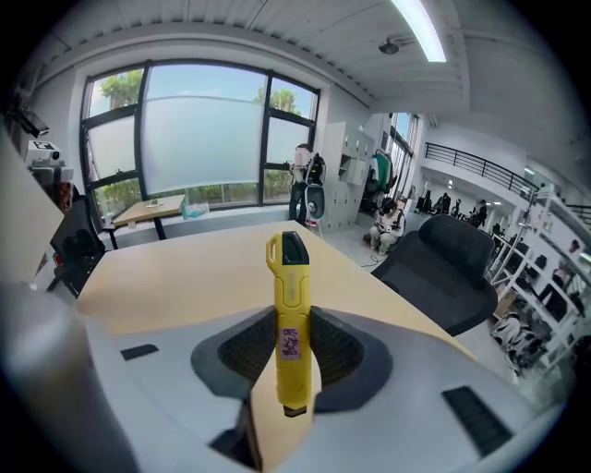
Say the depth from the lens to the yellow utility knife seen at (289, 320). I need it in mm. 100 millimetres
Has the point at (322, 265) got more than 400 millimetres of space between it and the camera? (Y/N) Y
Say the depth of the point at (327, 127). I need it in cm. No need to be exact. 188 centimetres
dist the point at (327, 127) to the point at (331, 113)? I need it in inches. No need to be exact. 13 inches
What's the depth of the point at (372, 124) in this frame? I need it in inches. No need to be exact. 93 inches
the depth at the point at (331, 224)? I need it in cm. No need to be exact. 245 centimetres
